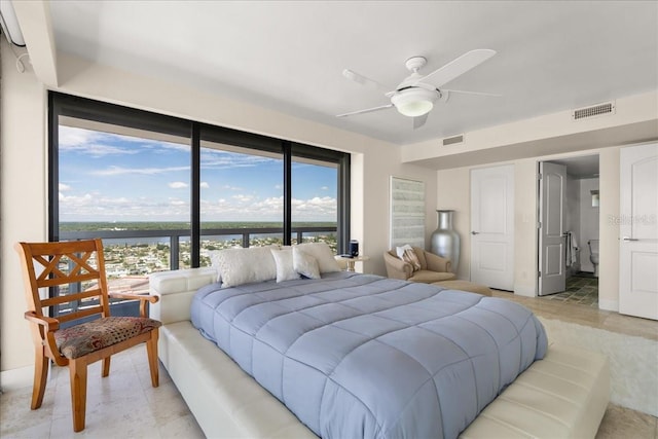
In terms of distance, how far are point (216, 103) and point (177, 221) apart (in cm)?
137

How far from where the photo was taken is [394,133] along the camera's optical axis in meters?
4.60

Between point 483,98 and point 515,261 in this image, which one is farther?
point 515,261

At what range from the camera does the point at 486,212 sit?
5.46m

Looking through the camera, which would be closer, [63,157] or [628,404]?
[628,404]

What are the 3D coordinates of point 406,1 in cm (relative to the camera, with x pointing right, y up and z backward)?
(47, 131, -183)

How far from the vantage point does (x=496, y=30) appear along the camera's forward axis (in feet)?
6.91

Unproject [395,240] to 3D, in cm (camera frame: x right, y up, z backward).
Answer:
(112, -35, -512)

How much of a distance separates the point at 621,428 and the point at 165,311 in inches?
126

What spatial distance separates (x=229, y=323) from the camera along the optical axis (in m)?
1.95

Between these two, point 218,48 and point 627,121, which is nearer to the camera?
point 218,48

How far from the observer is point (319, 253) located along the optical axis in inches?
129

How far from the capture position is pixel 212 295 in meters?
2.40

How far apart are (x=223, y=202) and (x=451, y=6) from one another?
3.10 metres

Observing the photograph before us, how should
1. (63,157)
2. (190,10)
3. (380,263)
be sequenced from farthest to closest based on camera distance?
(380,263)
(63,157)
(190,10)

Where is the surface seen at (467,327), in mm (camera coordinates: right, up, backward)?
(730, -570, -1605)

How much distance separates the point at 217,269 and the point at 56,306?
4.50 feet

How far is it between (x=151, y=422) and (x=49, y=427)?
22.2 inches

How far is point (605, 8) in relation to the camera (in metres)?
1.88

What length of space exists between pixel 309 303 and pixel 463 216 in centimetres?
462

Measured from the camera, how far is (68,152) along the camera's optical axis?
2.88 meters

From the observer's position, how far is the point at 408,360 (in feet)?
4.11

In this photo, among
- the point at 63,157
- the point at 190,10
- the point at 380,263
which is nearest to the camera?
the point at 190,10
